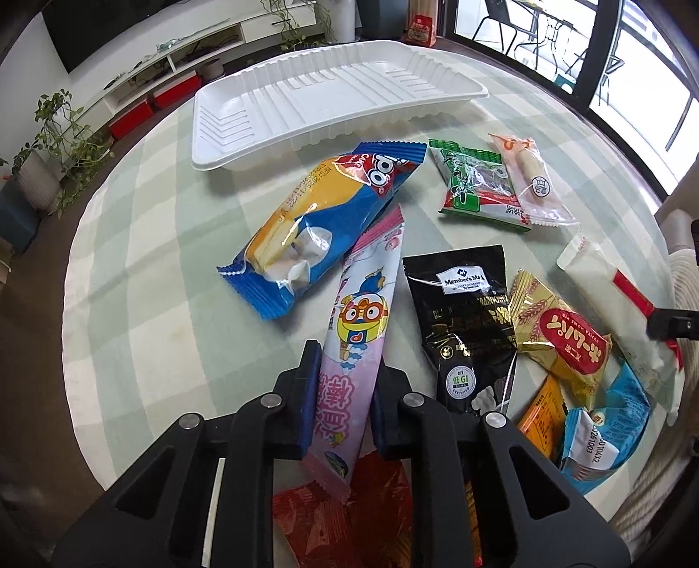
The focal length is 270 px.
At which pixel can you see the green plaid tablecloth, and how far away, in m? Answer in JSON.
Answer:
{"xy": [153, 306], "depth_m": 0.157}

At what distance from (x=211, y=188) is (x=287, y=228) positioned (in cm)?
11.7

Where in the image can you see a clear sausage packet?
[534,180]

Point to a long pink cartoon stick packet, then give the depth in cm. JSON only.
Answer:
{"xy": [363, 306], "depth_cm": 9.4}

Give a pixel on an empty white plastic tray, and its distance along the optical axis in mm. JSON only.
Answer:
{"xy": [331, 87], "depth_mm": 263}

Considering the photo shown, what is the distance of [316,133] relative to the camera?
18.6 centimetres

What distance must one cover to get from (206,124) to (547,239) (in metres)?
0.32

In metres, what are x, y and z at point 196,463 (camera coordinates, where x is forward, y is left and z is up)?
(0.050, 0.038, -0.048)

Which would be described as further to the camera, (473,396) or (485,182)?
(485,182)

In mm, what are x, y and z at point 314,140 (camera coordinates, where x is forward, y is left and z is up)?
(196, 22, 112)

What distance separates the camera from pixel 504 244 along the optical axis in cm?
15.4

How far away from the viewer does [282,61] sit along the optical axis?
0.27 meters

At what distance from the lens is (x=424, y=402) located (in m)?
0.07

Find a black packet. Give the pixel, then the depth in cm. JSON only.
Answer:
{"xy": [466, 313], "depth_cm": 11.8}

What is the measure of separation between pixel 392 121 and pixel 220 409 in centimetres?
25.7

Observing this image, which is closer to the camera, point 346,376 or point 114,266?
point 346,376

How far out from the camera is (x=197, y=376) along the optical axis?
13.5 centimetres

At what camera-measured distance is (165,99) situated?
137.1 cm

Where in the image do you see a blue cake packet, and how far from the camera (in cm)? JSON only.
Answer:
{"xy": [323, 226], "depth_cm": 13.7}

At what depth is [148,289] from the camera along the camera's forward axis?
6.40 inches

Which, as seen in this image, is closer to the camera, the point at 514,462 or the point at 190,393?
the point at 514,462

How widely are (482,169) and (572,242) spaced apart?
0.09 metres

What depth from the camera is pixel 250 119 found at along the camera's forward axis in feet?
0.80
